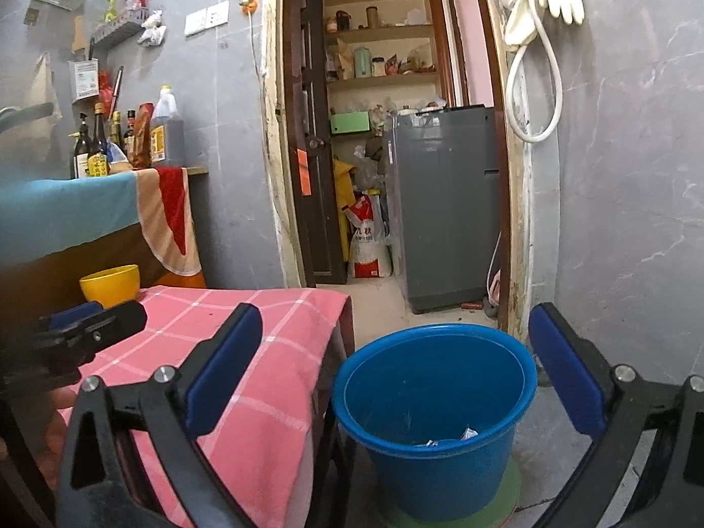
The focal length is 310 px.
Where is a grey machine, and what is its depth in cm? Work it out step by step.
Location: (440, 156)
Edges: (436, 111), (452, 305)
Apparent size = sqrt((452 - 436)**2 + (305 - 111)**2) = 195 px
Physical size ~ 82.5 cm
Depth = focal length * physical size / apparent size = 310 * 82.5 / 195 = 131.2 cm
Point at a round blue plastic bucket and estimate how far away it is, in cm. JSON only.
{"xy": [423, 384], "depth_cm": 48.8}
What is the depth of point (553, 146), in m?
0.815
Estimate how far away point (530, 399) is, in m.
0.276
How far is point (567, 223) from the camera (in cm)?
81.3
